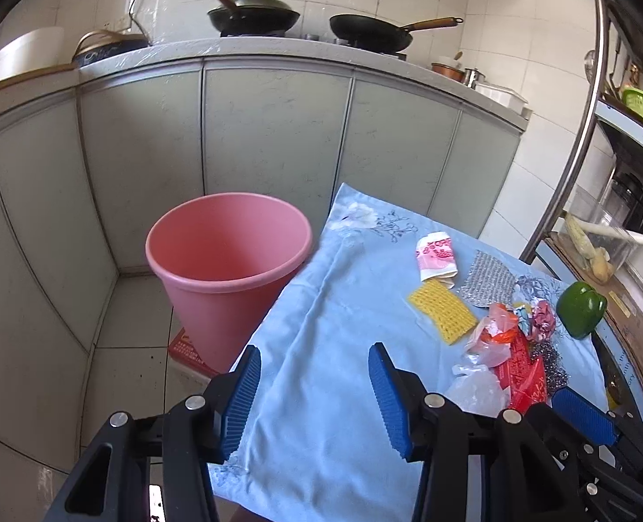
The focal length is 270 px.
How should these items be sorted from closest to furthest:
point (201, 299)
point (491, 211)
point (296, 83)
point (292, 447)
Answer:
point (292, 447)
point (201, 299)
point (296, 83)
point (491, 211)

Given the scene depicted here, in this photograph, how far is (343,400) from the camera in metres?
0.199

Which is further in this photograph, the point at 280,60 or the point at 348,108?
the point at 348,108

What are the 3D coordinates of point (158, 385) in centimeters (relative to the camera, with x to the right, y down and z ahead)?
(-44.2, 32.8, 58.1)

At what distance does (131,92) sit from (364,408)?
83.1 centimetres

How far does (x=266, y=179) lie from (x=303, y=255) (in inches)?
20.71

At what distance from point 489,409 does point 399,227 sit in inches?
11.85

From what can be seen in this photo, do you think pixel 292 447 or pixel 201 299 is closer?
pixel 292 447

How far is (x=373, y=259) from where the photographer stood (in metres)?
0.354

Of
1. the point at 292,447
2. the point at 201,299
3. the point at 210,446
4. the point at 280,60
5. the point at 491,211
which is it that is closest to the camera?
the point at 210,446

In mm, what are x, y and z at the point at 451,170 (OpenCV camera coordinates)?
(474, -340, 882)

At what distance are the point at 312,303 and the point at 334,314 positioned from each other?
0.025 meters

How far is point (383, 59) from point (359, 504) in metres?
0.866

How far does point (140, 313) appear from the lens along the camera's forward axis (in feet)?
2.420

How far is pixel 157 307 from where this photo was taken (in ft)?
2.528

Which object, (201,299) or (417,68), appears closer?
(201,299)

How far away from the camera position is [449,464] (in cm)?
4.7

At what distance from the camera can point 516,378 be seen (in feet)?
0.682

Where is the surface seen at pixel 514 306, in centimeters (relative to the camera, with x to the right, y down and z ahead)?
(27.7, 6.0, 31.5)

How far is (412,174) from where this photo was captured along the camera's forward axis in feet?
2.838

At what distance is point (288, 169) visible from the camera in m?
0.763

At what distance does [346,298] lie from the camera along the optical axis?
292 mm

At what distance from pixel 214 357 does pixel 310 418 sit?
25.0 cm
